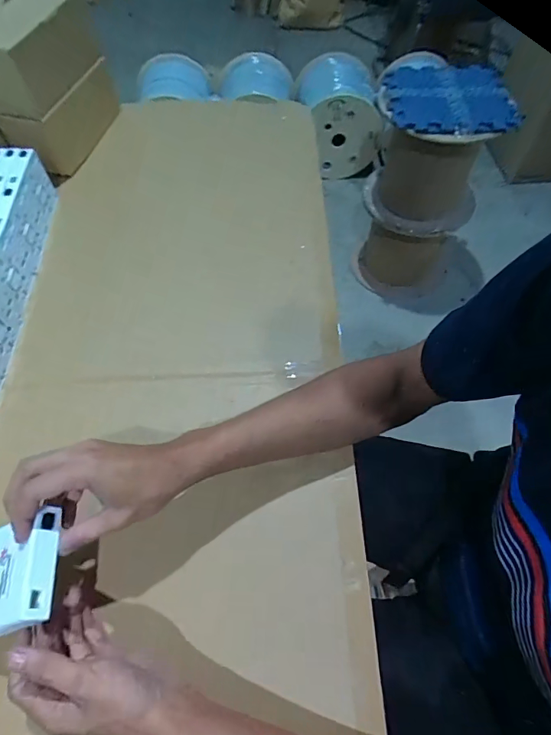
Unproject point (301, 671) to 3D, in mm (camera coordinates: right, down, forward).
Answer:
(23, 274, 386)

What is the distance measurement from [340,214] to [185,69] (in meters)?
0.81

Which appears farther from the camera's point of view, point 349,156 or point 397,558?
point 349,156

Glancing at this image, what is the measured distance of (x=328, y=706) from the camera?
0.37 meters

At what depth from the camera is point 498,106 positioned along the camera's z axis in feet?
3.36

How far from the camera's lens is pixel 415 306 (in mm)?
1558

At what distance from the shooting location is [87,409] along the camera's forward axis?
0.52 meters

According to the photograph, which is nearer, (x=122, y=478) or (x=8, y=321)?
(x=122, y=478)

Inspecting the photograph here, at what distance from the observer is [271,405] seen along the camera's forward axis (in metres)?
0.42

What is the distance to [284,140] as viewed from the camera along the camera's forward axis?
91.3 cm

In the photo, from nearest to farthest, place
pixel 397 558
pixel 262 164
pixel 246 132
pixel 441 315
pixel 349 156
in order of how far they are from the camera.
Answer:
pixel 397 558 < pixel 246 132 < pixel 262 164 < pixel 441 315 < pixel 349 156

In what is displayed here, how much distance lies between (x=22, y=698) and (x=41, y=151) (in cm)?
76.3

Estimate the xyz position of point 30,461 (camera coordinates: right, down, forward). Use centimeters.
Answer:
(-20.6, 7.9, 36.1)

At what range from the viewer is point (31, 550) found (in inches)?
13.55

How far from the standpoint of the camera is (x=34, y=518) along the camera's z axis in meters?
0.35

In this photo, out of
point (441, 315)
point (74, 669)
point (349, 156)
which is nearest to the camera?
point (74, 669)

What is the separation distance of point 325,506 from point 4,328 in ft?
1.50

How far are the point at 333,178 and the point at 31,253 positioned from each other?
1.59 m

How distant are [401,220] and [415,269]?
0.897 feet

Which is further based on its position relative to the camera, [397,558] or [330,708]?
[397,558]

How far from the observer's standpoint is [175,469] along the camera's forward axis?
14.87 inches

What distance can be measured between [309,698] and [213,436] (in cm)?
24.2

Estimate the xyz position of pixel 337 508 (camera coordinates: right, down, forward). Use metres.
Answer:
(0.065, 0.150, 0.456)
